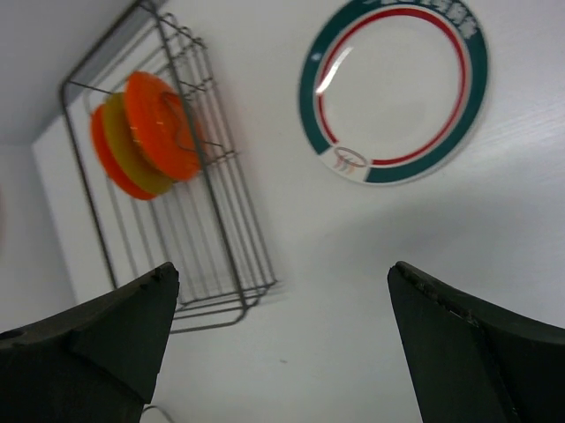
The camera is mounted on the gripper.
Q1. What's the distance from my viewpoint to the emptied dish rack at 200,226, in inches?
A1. It's 22 inches away.

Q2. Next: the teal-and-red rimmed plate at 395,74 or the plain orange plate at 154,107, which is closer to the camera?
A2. That would be the teal-and-red rimmed plate.

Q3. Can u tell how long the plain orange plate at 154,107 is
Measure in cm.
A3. Roughly 14 centimeters.

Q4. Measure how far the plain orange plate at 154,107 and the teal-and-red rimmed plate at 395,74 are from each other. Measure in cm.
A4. Close to 28 centimeters.

